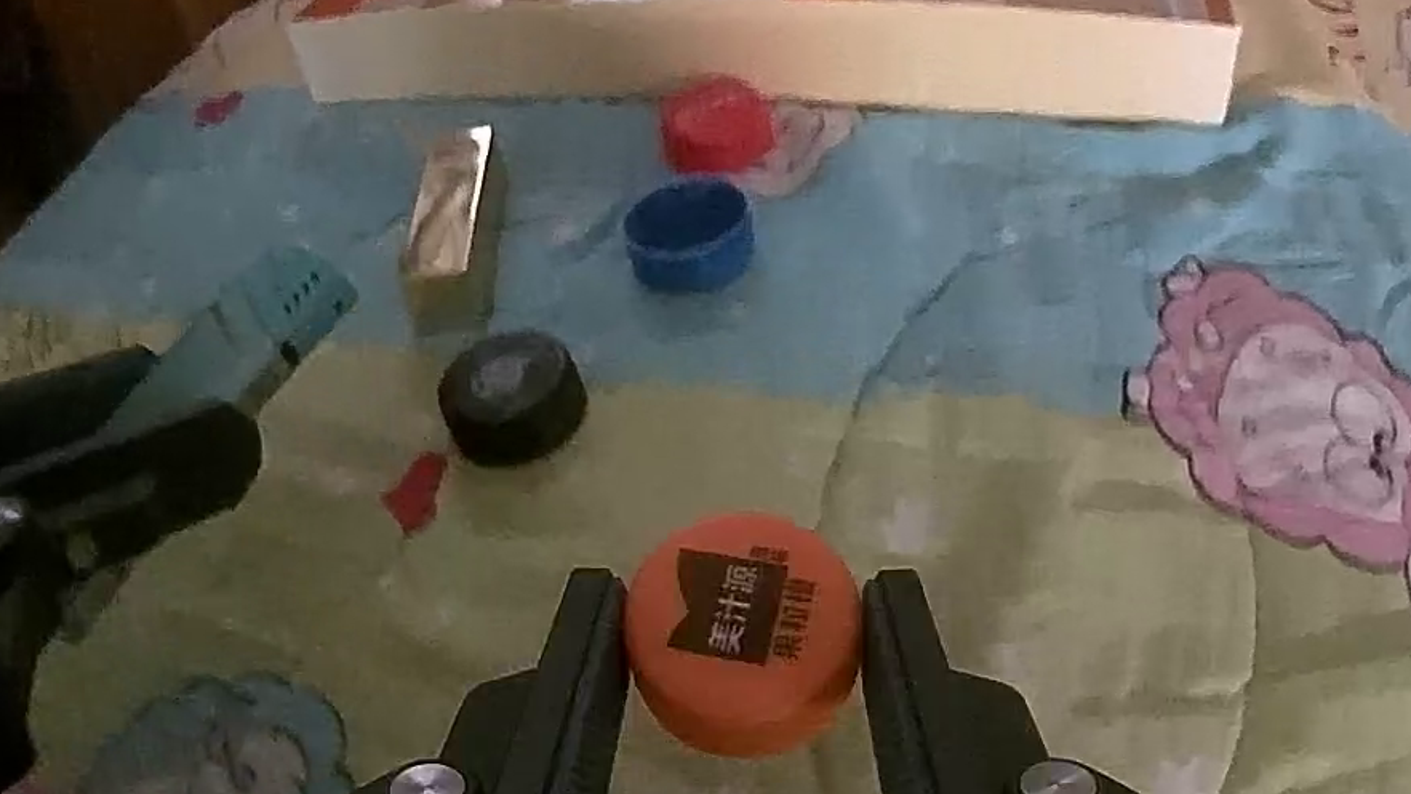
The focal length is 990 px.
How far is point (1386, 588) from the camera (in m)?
0.151
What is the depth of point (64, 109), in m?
0.330
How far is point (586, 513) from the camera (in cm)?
18.6
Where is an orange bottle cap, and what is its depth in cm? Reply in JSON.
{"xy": [747, 636], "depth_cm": 11.5}
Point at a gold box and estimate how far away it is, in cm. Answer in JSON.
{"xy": [459, 220], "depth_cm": 23.4}
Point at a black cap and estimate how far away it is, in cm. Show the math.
Location: (515, 392)
Endpoints: (445, 423), (580, 372)
Size in pixels = √((580 − 445)² + (423 − 372)²) = 144 px
True size ≈ 3.0 cm
Distance from the camera = focal length × true size / size in pixels = 990 × 3.0 / 144 = 20.6 cm
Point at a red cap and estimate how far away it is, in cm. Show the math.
Location: (715, 124)
Endpoints: (661, 126), (779, 126)
Size in pixels = 779 − 661 = 118 px
True size ≈ 3.2 cm
Distance from the camera = focal length × true size / size in pixels = 990 × 3.2 / 118 = 26.8 cm
